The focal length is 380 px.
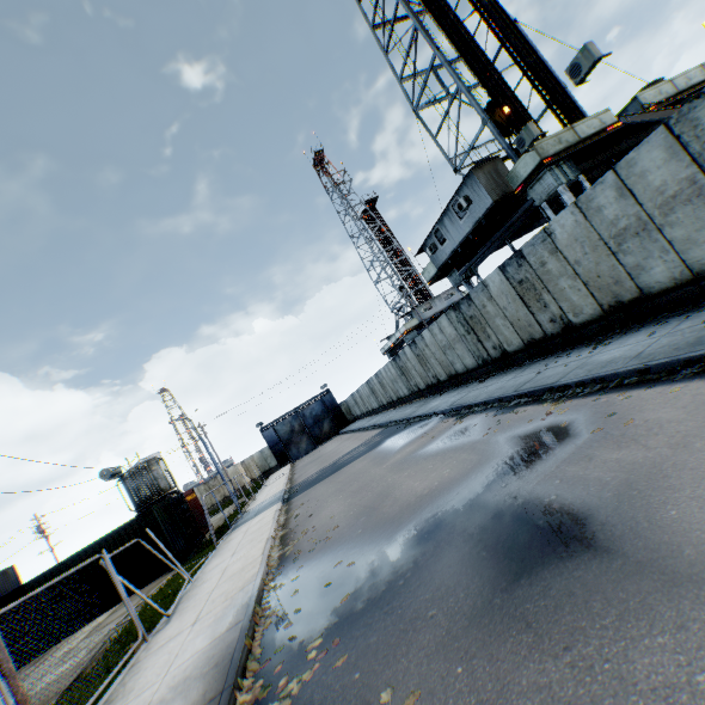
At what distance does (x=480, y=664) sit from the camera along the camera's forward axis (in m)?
2.96

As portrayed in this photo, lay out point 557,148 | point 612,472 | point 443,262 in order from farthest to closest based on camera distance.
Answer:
point 443,262, point 557,148, point 612,472

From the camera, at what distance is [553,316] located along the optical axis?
11.7 meters

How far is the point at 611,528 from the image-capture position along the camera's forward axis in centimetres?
349

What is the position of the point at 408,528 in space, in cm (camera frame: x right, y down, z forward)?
(94, 294, 639)

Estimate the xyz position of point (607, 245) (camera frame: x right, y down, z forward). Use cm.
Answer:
(619, -259, 903)

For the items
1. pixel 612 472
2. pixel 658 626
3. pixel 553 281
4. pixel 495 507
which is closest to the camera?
pixel 658 626

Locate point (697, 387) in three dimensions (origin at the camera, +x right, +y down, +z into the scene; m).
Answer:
(4.64, 0.47, 5.00)

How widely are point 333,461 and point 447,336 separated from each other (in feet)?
34.1

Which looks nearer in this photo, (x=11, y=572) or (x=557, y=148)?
(x=557, y=148)

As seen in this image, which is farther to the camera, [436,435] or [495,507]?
[436,435]

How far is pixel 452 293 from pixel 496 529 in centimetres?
4396

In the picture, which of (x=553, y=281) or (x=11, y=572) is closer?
(x=553, y=281)

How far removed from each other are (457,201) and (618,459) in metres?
16.6

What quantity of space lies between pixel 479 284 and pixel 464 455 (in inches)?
310

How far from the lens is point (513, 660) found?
9.26 feet

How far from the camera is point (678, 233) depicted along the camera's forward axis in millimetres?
7594

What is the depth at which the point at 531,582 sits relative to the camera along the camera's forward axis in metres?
3.46

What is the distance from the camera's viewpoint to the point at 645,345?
734 cm

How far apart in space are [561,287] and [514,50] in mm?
17515

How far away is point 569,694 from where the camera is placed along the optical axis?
2.35m

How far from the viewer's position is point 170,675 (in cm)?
596

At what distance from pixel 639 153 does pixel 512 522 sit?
7.74m
